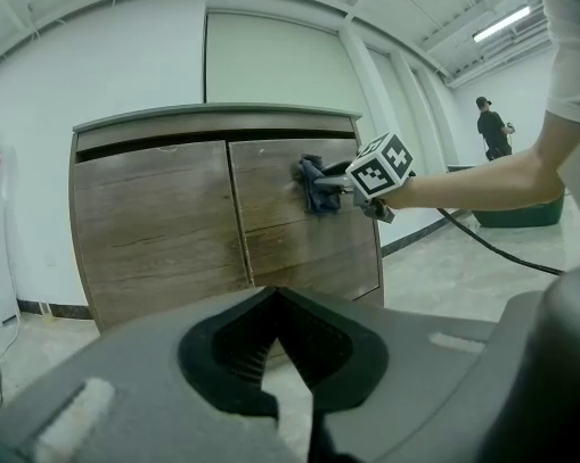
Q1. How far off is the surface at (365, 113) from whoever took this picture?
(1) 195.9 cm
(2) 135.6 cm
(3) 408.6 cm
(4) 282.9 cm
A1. 2

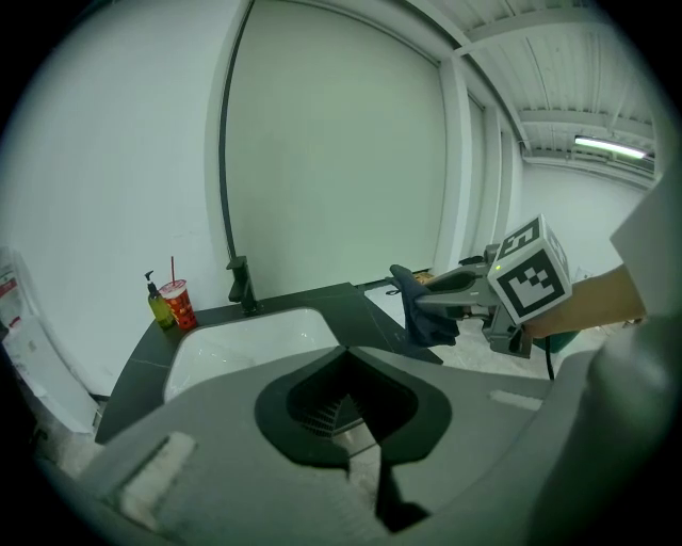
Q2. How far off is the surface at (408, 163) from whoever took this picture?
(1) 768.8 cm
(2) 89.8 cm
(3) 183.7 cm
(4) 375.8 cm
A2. 2

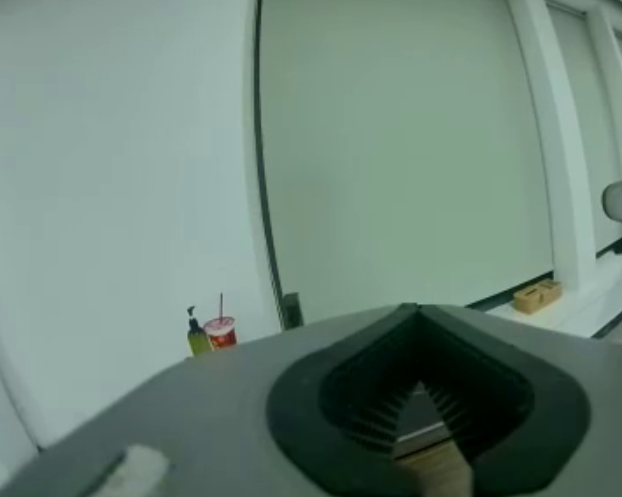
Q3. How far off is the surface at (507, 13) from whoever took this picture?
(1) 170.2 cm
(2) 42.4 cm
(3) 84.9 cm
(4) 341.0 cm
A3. 3

